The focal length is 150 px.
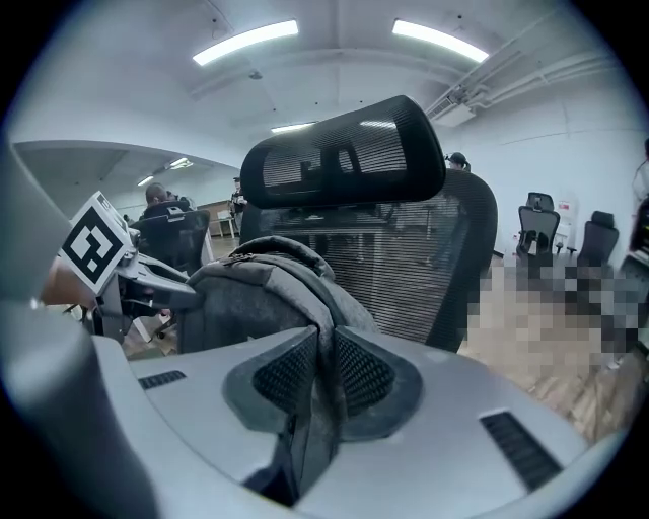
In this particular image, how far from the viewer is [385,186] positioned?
7.66 inches

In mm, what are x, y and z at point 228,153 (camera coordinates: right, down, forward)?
(-2718, -2822, 3356)

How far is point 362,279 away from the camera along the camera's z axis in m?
0.25

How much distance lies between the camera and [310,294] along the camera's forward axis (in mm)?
124

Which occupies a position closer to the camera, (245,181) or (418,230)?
(418,230)

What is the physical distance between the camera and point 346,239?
0.845 ft

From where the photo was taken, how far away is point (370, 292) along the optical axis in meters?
0.24

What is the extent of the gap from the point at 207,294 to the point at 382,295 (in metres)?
0.26

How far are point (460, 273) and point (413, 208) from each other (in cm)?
11.9

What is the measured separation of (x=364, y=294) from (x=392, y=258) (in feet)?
0.24

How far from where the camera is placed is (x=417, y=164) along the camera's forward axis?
153 mm

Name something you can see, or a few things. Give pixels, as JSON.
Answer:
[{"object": "bag", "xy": [249, 284]}]

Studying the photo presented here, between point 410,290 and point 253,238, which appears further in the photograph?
point 253,238

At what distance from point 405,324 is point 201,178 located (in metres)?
6.72

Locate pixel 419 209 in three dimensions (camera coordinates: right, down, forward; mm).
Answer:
(140, -70, 206)

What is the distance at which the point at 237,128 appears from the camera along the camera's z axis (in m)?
3.31

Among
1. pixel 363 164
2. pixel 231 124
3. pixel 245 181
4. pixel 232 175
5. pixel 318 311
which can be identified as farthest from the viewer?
pixel 232 175

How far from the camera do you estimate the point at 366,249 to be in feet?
0.80
